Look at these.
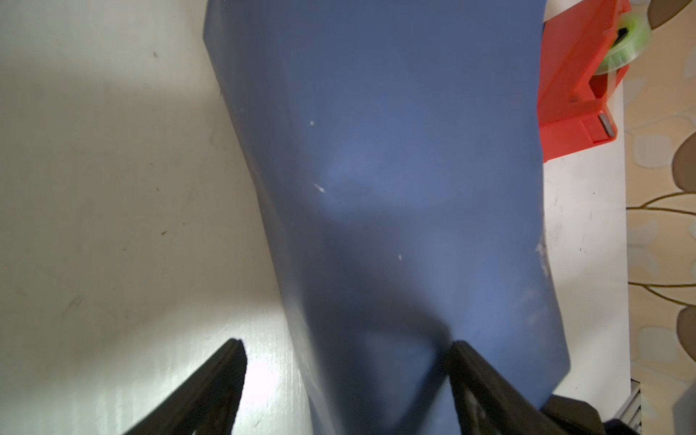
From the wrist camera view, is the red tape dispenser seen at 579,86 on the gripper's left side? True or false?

False

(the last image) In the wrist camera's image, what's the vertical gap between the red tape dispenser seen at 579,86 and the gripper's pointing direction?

8.9 centimeters up

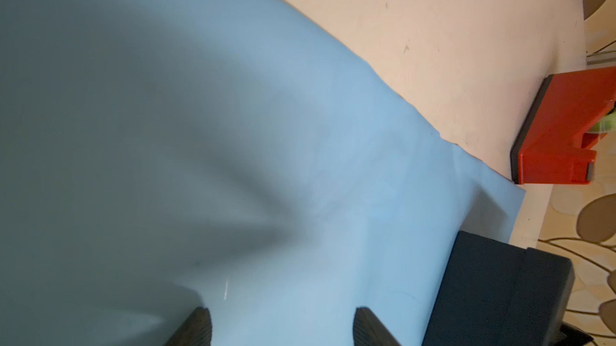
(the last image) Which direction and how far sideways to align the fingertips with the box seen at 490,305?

17.9 centimeters to the right

